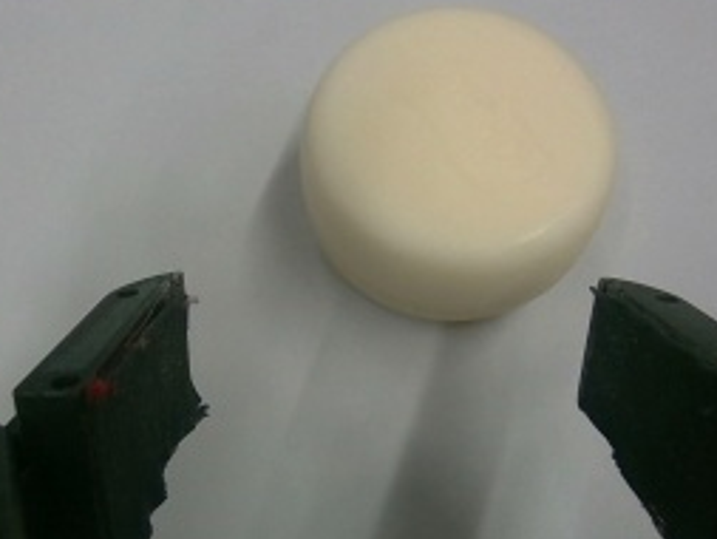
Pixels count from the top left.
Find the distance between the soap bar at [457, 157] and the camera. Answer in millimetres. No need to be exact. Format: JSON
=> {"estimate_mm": 121}
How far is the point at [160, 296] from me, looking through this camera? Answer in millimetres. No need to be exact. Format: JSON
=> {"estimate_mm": 89}
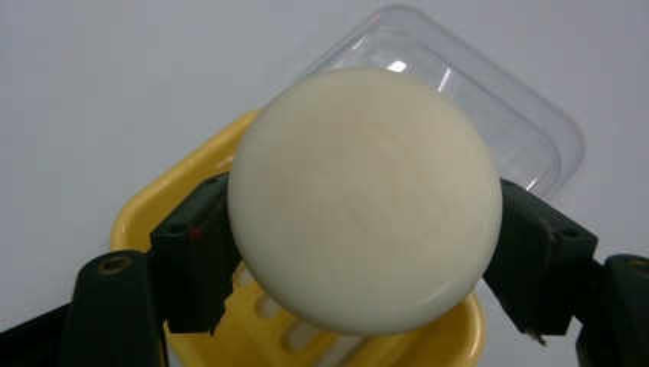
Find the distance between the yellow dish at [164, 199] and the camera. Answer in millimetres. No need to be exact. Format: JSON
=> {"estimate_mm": 133}
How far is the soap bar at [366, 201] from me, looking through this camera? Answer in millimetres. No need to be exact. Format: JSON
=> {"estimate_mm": 68}
